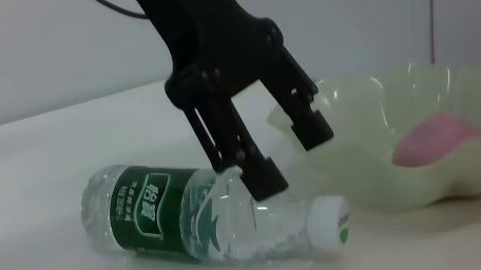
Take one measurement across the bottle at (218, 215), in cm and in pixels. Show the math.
True size ≈ 18.1 cm
Edges: (82, 210), (348, 221)
Apparent size = √((348 − 82)² + (221 − 210)²) = 266 px
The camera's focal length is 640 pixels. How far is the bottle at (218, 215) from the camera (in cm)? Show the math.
Depth = focal length × true size ÷ apparent size = 640 × 18.1 ÷ 266 = 43.5 cm
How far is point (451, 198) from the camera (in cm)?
45.8
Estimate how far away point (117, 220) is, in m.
0.427
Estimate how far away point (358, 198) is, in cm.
46.5
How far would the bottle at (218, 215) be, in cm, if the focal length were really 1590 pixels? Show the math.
Depth = focal length × true size ÷ apparent size = 1590 × 18.1 ÷ 266 = 108.2 cm
